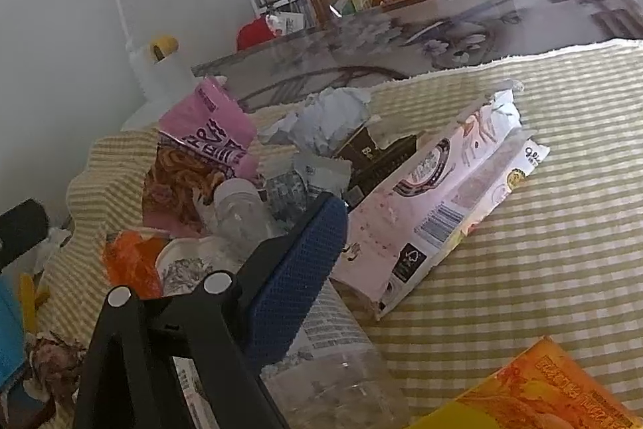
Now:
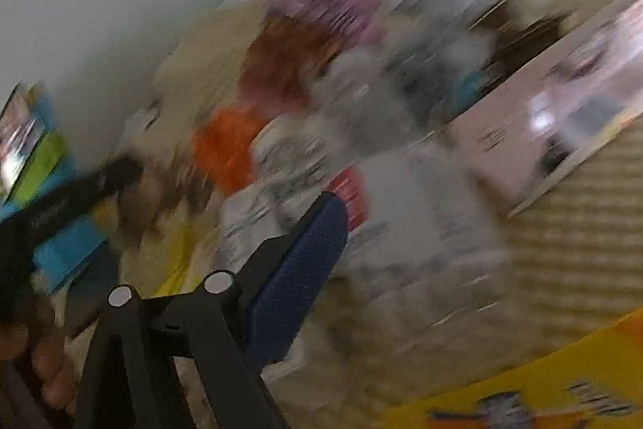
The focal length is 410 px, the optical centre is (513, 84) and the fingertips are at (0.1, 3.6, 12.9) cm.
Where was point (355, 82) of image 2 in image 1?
[235, 207]
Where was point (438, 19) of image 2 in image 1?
[306, 148]
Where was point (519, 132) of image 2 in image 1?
[374, 246]
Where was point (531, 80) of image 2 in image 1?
[382, 197]
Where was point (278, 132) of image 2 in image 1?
[177, 252]
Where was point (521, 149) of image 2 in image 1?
[377, 260]
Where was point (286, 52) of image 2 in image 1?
[178, 180]
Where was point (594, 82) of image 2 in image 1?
[441, 194]
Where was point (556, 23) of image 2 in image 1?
[412, 142]
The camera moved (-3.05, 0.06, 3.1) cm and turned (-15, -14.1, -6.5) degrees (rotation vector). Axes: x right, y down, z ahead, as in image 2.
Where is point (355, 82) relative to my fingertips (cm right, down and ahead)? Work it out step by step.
Same point in image 1: (235, 207)
Lens distortion: too large to triangulate
Estimated depth ≈ 21.0 cm
Right of the camera ≈ -8.6 cm
Down from the camera ≈ -0.1 cm
From the fingertips = (right, down, depth) - fingertips = (-8.6, -0.1, 21.0) - (0.1, 3.6, 12.9) = (-8.7, -3.7, 8.1) cm
Between the fingers? no
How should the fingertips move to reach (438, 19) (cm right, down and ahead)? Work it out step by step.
Same point in image 1: (306, 148)
Lens distortion: too large to triangulate
Estimated depth ≈ 29.6 cm
Right of the camera = (x - centre x) × depth / focal length = (438 - 513) × 29.6 / 410 = -5.4 cm
Down from the camera = (y - centre y) × depth / focal length = (19 - 84) × 29.6 / 410 = -4.7 cm
From the fingertips = (right, down, depth) - fingertips = (-5.4, -4.7, 29.6) - (0.1, 3.6, 12.9) = (-5.5, -8.3, 16.7) cm
Between the fingers? no
